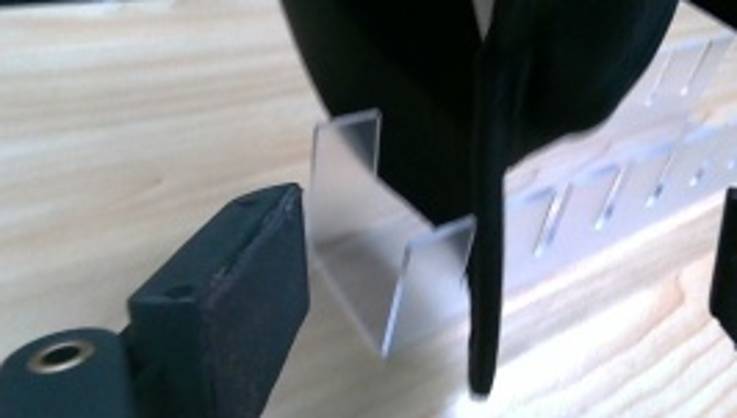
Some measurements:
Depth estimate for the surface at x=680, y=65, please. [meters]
0.346 m.

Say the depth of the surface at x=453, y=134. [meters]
0.202 m.

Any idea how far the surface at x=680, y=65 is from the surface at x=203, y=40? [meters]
0.296 m.

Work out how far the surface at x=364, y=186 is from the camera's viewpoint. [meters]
0.259 m.

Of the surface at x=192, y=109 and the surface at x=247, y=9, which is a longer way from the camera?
The surface at x=247, y=9.

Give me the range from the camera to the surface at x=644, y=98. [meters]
0.351 m.

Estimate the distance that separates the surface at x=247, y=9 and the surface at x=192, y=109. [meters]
0.119 m.

